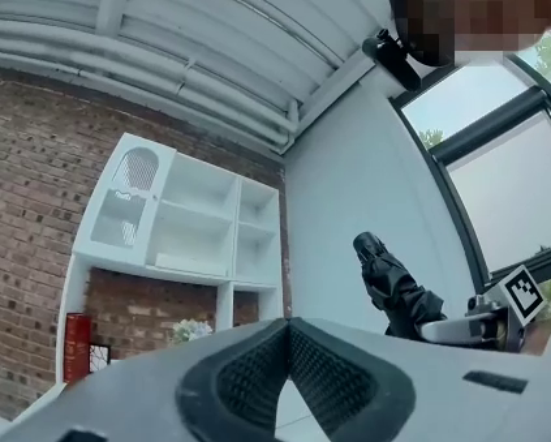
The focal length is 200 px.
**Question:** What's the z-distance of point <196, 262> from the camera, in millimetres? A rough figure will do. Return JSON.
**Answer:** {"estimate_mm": 863}

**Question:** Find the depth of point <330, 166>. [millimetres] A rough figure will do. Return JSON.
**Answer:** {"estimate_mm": 1507}

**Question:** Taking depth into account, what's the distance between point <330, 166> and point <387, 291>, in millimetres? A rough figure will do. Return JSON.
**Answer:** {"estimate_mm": 1420}

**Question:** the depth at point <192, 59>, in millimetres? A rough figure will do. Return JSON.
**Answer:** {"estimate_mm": 1118}

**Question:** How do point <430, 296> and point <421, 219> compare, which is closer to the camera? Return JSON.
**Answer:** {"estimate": "point <430, 296>"}

